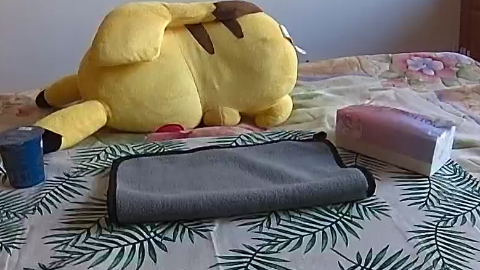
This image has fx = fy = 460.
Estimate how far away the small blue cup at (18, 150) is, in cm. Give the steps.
True size ≈ 7.9 cm
Opposite edges: (18, 127), (20, 188)
Apparent size = √((20 − 18)² + (188 − 127)²) = 61 px
Distance from the camera = focal length × true size ÷ apparent size = 460 × 7.9 ÷ 61 = 59.6 cm
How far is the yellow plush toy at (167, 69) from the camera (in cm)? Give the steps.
True size ≈ 21.5 cm
Opposite edges: (160, 1), (173, 125)
Apparent size = √((173 − 160)² + (125 − 1)²) = 125 px
Distance from the camera = focal length × true size ÷ apparent size = 460 × 21.5 ÷ 125 = 79.1 cm
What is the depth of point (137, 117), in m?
0.74
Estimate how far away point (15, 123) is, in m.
0.84
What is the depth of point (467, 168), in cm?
59.2
